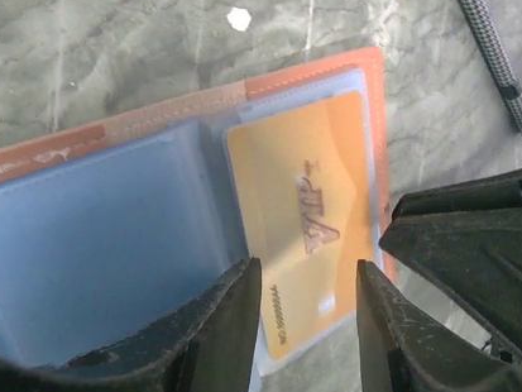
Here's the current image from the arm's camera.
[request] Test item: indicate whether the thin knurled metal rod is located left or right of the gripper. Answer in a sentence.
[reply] The lateral correction needed for the thin knurled metal rod is to the right.
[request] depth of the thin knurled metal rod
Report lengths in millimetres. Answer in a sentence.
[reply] The estimated depth of the thin knurled metal rod from the camera is 223 millimetres.
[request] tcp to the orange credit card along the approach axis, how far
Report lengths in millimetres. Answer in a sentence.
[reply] For the fingertips to be even with the orange credit card, the arm must advance 24 millimetres.
